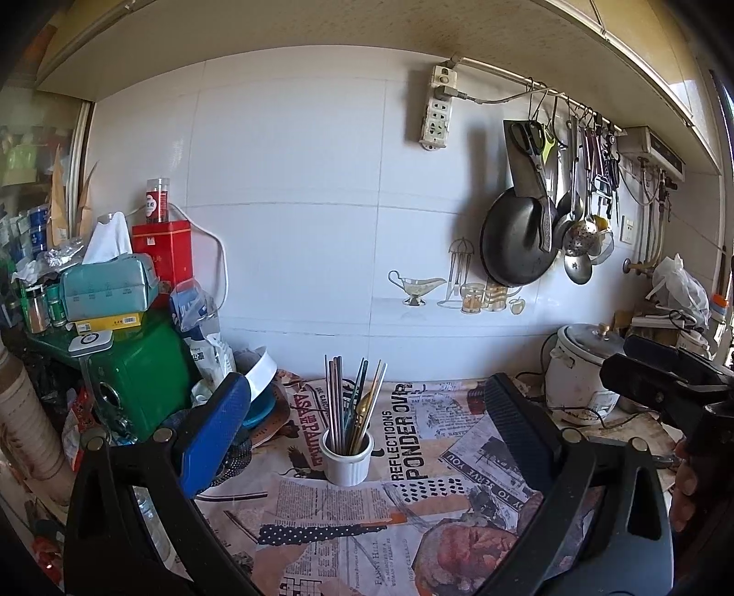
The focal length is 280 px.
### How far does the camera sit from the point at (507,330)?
~68.4cm

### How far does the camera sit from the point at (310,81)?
~47.2cm

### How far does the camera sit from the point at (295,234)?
~57.6cm

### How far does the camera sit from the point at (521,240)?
~53.2cm

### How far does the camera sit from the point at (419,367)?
~69.5cm

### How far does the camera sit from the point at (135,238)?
~45.3cm

